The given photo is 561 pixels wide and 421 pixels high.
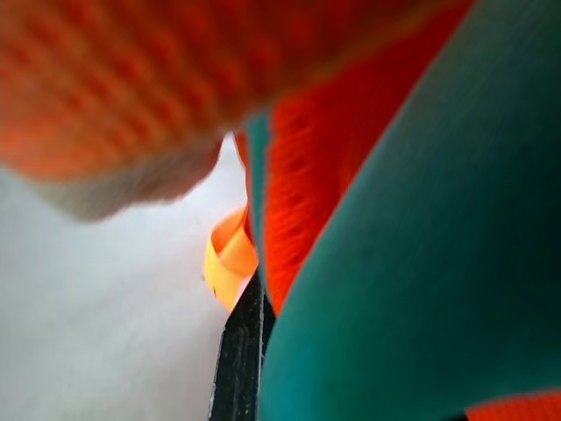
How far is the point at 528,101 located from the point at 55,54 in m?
0.070

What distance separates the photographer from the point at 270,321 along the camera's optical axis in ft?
0.237

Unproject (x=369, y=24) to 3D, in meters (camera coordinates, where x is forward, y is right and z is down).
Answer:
(0.049, 0.013, -0.027)

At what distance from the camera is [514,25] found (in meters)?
0.047

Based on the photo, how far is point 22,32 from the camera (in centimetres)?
5.0

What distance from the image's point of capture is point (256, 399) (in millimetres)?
64

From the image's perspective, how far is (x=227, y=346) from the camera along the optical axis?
0.230 ft

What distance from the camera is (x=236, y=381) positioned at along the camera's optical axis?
0.214 ft

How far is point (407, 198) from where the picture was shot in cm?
5.9

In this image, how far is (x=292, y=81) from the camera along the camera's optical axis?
0.193 ft

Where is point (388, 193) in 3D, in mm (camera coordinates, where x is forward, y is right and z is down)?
(60, 20, -3)

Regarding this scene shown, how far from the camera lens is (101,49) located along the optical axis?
0.169 feet

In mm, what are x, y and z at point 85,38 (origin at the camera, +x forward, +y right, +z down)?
(50, -28, -25)

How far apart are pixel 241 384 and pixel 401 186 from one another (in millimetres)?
47

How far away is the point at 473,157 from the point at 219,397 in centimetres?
6.0

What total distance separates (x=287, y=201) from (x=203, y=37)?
0.031m
